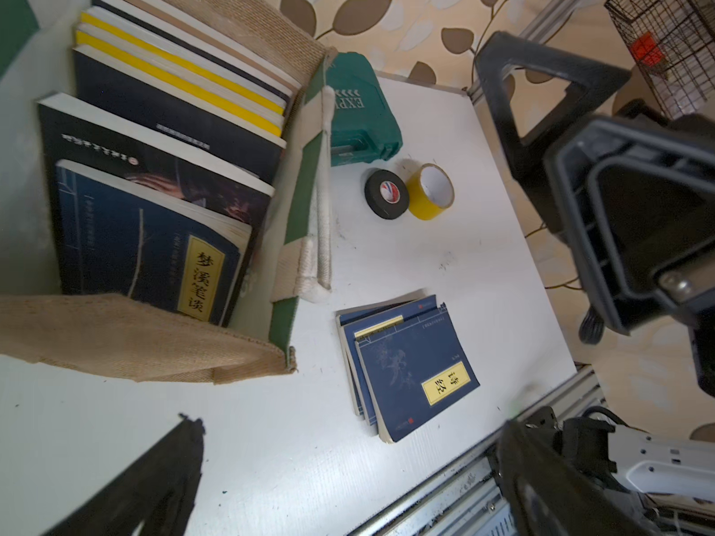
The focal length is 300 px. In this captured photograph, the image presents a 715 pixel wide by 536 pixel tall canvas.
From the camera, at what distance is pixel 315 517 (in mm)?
351

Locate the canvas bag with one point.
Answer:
[109,333]

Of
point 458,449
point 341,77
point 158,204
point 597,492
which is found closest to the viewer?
point 597,492

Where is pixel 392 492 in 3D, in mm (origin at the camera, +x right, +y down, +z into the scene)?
(46, 283, 404)

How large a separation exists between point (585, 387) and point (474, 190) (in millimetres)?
476

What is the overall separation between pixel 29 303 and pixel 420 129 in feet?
2.246

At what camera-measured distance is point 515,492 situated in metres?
0.087

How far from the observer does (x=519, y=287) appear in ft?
2.187

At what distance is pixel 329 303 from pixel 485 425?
336 millimetres

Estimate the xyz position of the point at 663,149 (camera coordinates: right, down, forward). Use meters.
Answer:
(0.100, -0.036, 0.100)

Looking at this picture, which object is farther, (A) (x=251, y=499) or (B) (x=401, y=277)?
(B) (x=401, y=277)

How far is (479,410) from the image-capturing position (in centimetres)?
51.3

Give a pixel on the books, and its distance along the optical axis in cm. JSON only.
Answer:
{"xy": [416, 370], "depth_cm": 43.9}

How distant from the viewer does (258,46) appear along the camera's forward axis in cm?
25.3

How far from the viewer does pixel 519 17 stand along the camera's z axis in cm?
67.1

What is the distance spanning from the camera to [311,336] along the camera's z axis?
0.412 metres

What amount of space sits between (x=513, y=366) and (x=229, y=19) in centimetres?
64.6

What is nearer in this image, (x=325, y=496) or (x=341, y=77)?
(x=325, y=496)

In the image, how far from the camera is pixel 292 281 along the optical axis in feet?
0.591
